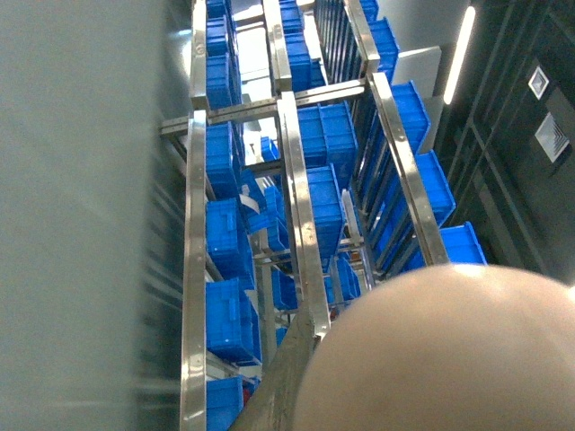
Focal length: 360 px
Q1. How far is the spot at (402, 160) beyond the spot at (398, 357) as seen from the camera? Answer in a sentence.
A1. The depth gap between the spot at (398, 357) and the farther spot at (402, 160) is 1.65 m.

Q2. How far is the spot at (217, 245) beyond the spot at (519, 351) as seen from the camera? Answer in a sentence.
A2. The depth gap between the spot at (519, 351) and the farther spot at (217, 245) is 1.83 m.

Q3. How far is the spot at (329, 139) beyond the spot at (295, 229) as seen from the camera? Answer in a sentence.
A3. The depth gap between the spot at (295, 229) and the farther spot at (329, 139) is 0.28 m.

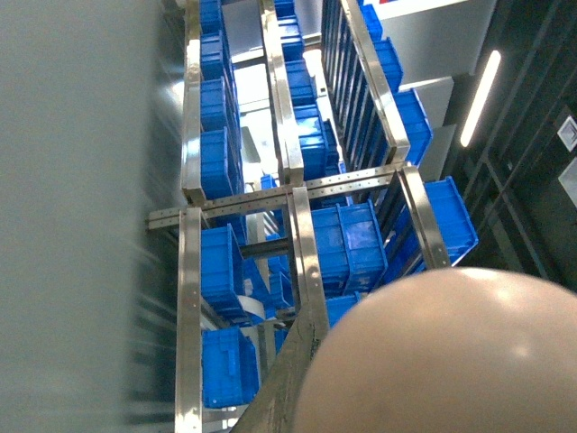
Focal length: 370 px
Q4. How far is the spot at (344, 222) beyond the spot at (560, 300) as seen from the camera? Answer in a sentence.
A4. The depth gap between the spot at (560, 300) and the farther spot at (344, 222) is 1.67 m.

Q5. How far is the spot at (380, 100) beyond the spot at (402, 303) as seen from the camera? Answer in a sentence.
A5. The depth gap between the spot at (402, 303) and the farther spot at (380, 100) is 1.90 m.

